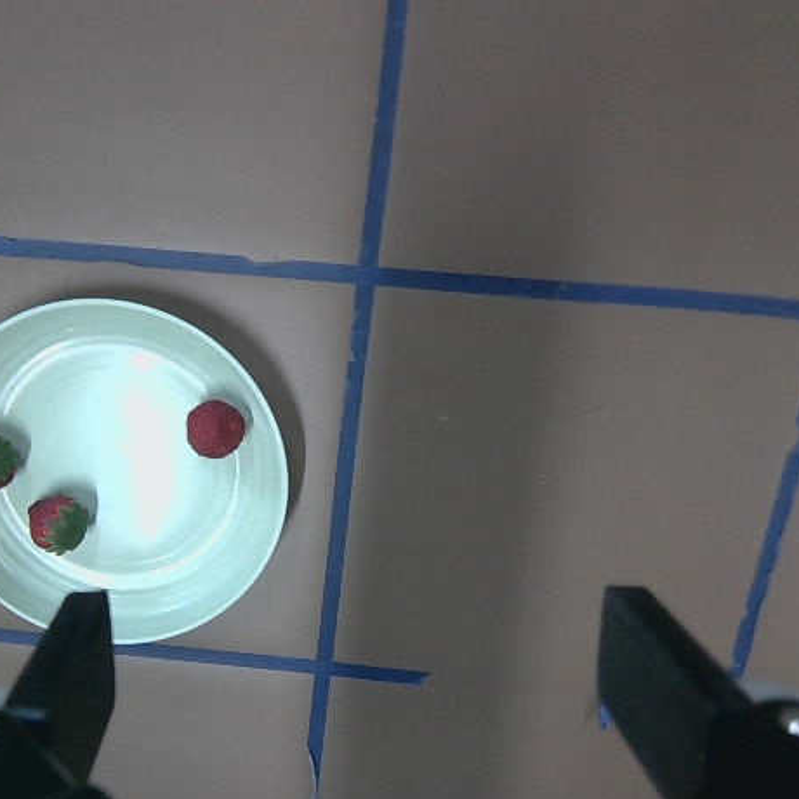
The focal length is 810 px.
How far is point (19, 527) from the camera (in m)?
0.465
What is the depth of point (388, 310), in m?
0.424
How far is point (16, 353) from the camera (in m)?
0.432
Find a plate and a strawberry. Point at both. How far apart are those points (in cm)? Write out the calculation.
Plate: pixel (91, 382), depth ~ 44.1 cm
Strawberry: pixel (59, 520), depth ~ 43.7 cm
Offset across the image ~ 7.6 cm
Depth offset = 44.1 - 43.7 = 0.4 cm
Distance = sqrt(offset across the image**2 + depth offset**2) = sqrt(7.6**2 + 0.4**2) = 7.6 cm
